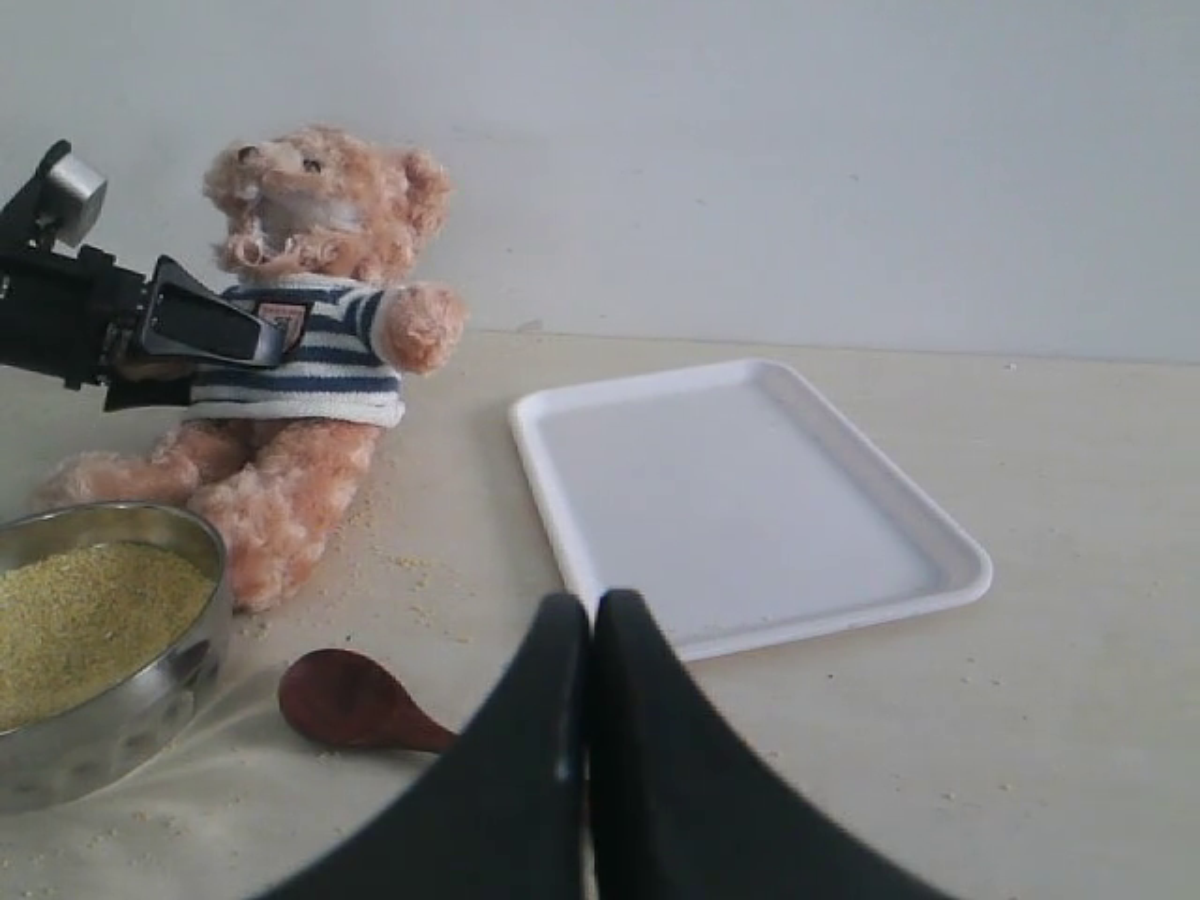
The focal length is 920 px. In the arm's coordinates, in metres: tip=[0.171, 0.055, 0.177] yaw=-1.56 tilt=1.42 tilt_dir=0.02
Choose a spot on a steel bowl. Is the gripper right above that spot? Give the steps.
Steel bowl: pixel (60, 758)
Going straight down, the gripper lands: below the picture
Offset right in the picture: about -0.186 m
Offset up in the picture: about 0.126 m
Picture right, in the arm's axes = (cos(yaw), sin(yaw)) = (cos(-1.56), sin(-1.56)) = (0.011, -1.000)
Picture up, in the arm's axes = (-sin(yaw), cos(yaw)) = (1.000, 0.011)
Move = offset right * picture right + offset up * picture up = -0.186 * (0.011, -1.000) + 0.126 * (1.000, 0.011) = (0.124, 0.187) m
Goal = tip + move = (0.171, 0.055) + (0.124, 0.187) = (0.295, 0.242) m
Distance to move = sqrt(0.124^2 + 0.187^2) = 0.224 m
Lined up (within 0.02 m)? 0.224 >= 0.02, so no
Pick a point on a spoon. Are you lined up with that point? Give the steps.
Spoon: pixel (344, 702)
Going straight down, the gripper lands: below the picture
Offset right in the picture: about -0.111 m
Offset up in the picture: about 0.181 m
Picture right, in the arm's axes = (cos(yaw), sin(yaw)) = (cos(-1.56), sin(-1.56)) = (0.011, -1.000)
Picture up, in the arm's axes = (-sin(yaw), cos(yaw)) = (1.000, 0.011)
Move = offset right * picture right + offset up * picture up = -0.111 * (0.011, -1.000) + 0.181 * (1.000, 0.011) = (0.180, 0.113) m
Goal = tip + move = (0.171, 0.055) + (0.180, 0.113) = (0.351, 0.168) m
Distance to move = sqrt(0.180^2 + 0.113^2) = 0.213 m
Lined up (within 0.02 m)? 0.213 >= 0.02, so no
